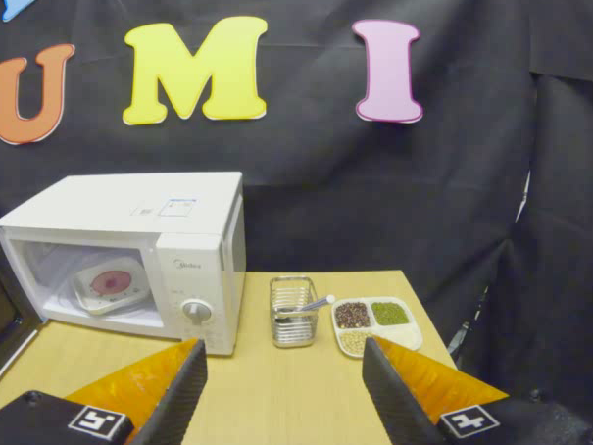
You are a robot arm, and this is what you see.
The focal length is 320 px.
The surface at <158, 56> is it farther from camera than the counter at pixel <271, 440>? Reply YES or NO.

YES.

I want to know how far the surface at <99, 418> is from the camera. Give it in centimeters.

About 5.9 centimeters from the camera.

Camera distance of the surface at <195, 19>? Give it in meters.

Approximately 0.578 meters.

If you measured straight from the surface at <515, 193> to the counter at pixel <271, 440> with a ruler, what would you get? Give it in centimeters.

I get 92.6 centimeters.

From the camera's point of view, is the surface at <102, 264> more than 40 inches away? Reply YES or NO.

NO.

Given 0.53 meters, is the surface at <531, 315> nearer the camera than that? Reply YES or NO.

NO.

